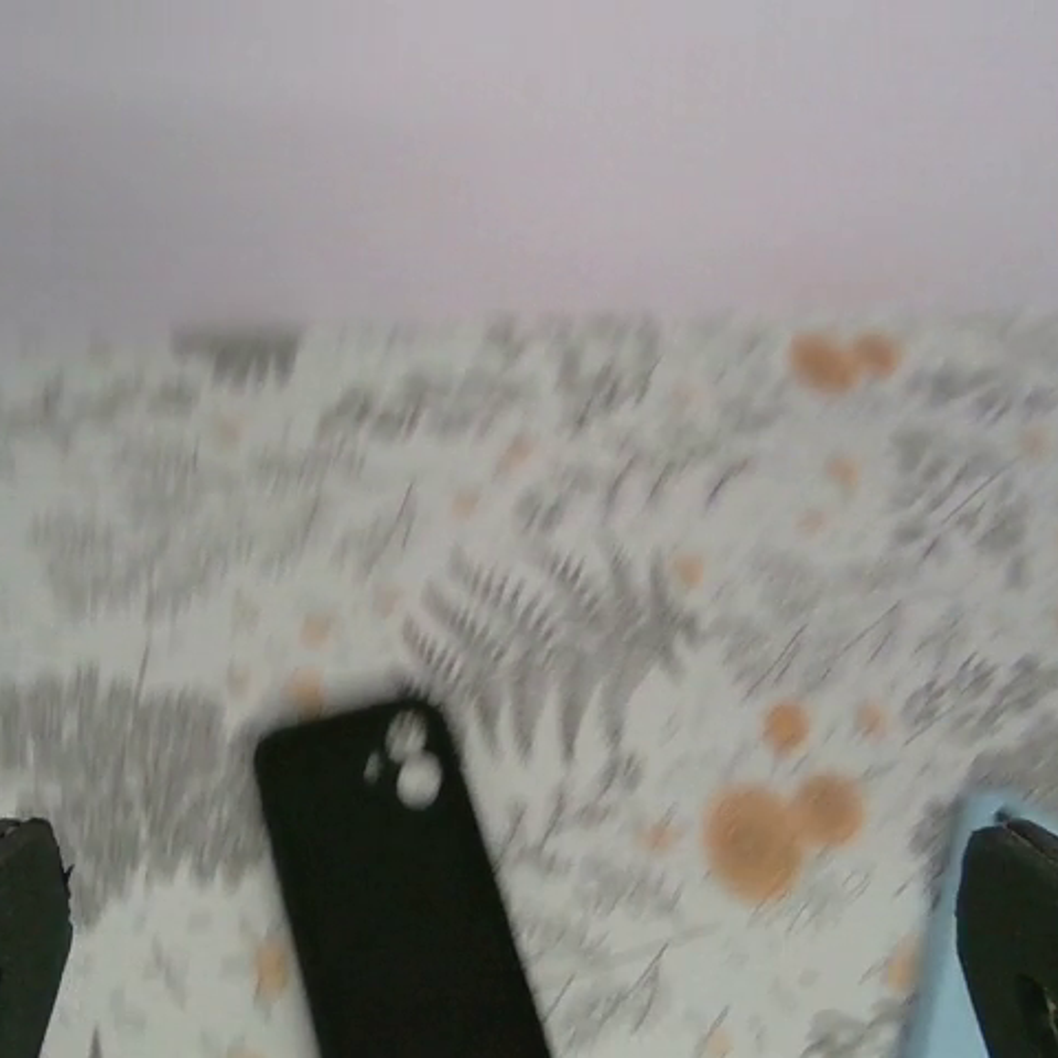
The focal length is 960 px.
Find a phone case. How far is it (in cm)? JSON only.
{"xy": [411, 964], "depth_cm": 33.5}
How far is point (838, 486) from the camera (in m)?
0.489
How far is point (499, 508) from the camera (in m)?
0.430
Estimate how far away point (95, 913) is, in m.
0.320
